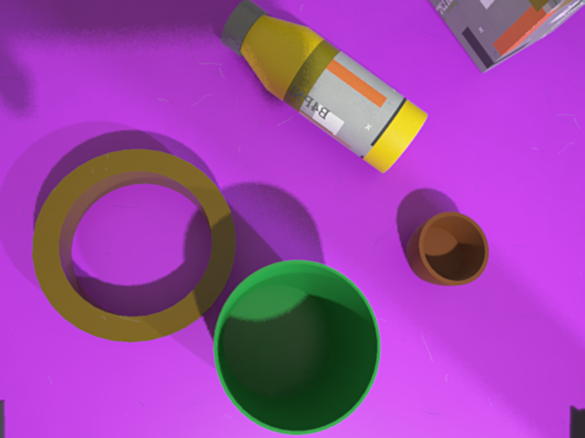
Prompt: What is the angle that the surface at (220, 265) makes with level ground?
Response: About 0°

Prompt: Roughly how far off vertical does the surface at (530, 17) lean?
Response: About 0°

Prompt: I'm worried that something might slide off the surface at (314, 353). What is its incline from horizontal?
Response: About 0°

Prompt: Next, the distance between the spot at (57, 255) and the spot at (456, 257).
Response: About 23 cm

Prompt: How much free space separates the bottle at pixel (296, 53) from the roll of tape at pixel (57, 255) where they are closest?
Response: About 7 cm

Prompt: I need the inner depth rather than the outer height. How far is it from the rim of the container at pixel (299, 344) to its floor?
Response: About 7 cm

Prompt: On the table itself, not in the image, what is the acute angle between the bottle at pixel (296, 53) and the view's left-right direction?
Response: About 35°

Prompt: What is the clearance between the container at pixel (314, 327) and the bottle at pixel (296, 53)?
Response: About 8 cm

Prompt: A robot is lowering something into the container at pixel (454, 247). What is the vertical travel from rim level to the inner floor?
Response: About 2 cm

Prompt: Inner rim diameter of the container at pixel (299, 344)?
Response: About 7 cm

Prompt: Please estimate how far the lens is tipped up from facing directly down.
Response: About 15°

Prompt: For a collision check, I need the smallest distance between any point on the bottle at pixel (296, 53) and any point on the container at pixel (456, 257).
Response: About 4 cm

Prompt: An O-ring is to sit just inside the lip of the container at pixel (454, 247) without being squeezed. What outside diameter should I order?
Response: About 4 cm

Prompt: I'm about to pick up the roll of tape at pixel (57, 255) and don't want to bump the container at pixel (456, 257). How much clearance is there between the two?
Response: About 10 cm

